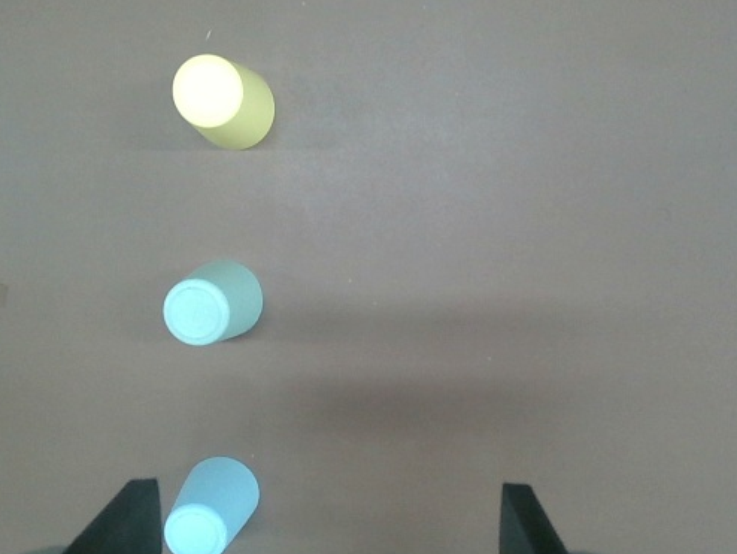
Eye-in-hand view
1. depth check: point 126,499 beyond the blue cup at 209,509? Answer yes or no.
no
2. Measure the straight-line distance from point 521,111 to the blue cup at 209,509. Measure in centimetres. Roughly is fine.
45 centimeters
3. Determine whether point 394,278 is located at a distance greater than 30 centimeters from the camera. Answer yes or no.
yes
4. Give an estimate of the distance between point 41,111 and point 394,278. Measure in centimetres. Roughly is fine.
37 centimeters
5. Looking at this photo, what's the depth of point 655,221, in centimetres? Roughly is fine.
54 centimeters
